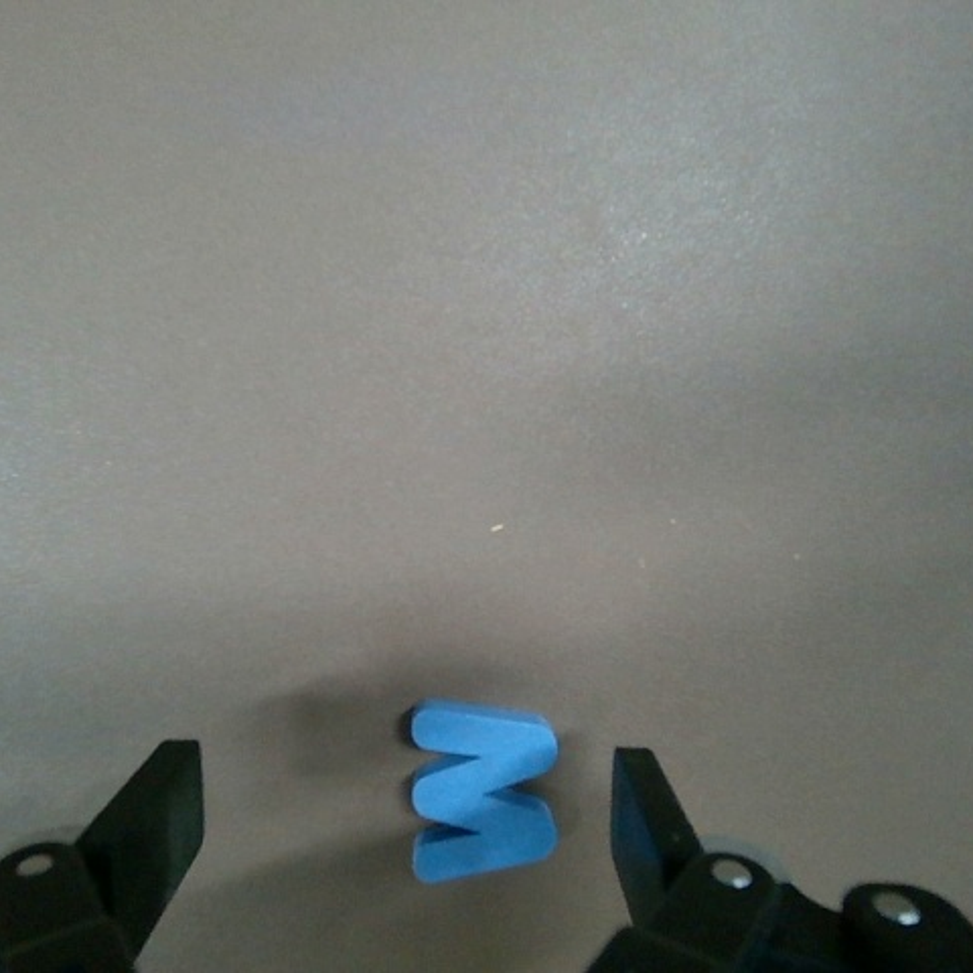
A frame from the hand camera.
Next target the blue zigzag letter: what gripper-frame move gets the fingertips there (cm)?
right: 1.8, down: 0.9 and forward: 0.3
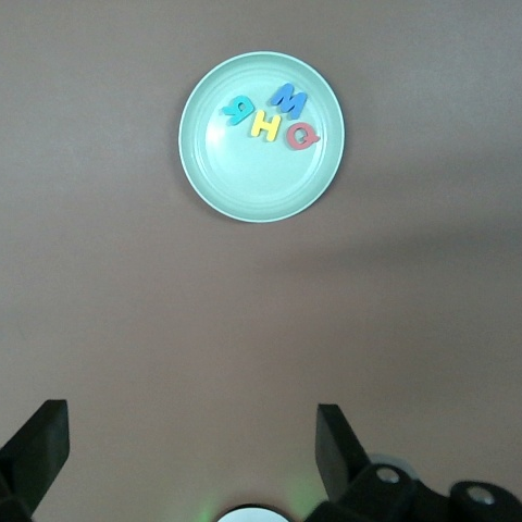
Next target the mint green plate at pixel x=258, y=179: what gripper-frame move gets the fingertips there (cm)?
right: 5.9, up: 13.8 and forward: 39.0
